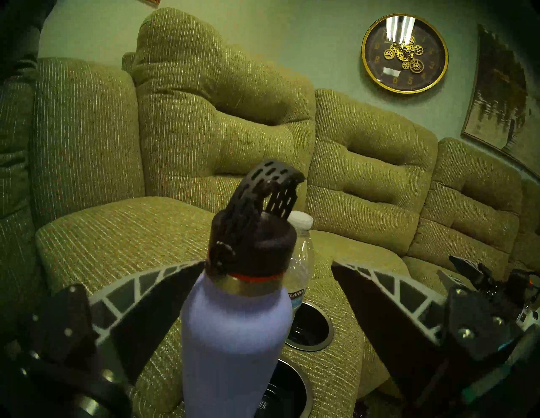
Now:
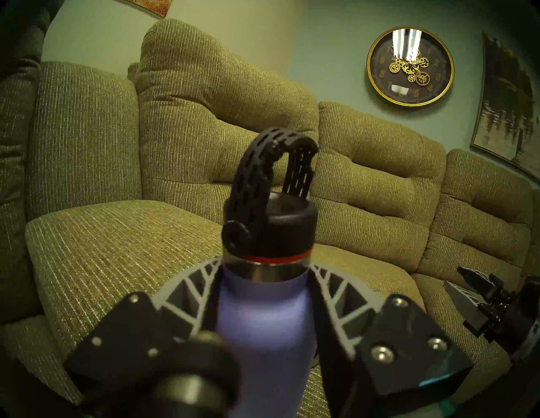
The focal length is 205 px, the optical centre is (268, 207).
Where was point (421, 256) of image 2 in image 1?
[412, 241]
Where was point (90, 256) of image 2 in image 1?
[119, 263]
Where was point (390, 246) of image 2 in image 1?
[382, 231]
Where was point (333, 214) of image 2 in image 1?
[329, 201]
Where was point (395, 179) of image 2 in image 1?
[389, 167]
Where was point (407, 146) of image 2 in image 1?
[400, 134]
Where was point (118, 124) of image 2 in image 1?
[119, 119]
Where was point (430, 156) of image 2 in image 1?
[422, 145]
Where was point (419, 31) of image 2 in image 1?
[412, 18]
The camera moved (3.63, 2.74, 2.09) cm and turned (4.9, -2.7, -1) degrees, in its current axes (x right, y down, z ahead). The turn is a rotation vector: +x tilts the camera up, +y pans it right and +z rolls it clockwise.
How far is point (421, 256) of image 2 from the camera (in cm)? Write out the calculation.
Same point in image 1: (412, 241)
Lens distortion: too large to triangulate
Estimated depth: about 91.0 cm
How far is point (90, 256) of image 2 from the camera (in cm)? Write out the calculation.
Same point in image 1: (119, 263)
Lens distortion: too large to triangulate
Estimated depth: about 21.1 cm
